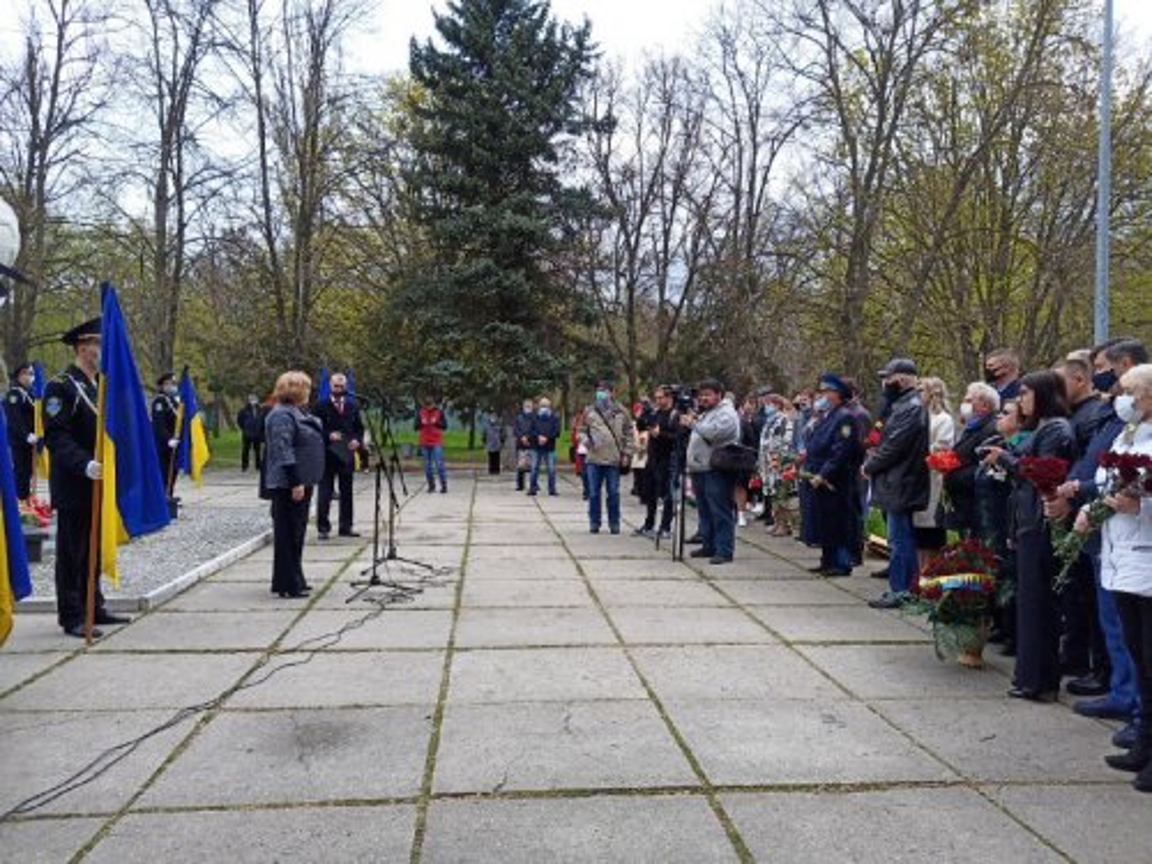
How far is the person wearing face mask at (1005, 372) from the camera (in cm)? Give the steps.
Edge pixels: (1000, 347), (1005, 402)
Actual size ≈ 40.0 cm
Size in pixels = sqrt((1005 - 1000)^2 + (402 - 347)^2) = 55 px
Focal length ≈ 1040 px
Distance from the camera = focal length * actual size / size in pixels = 1040 * 40.0 / 55 = 756.4 cm
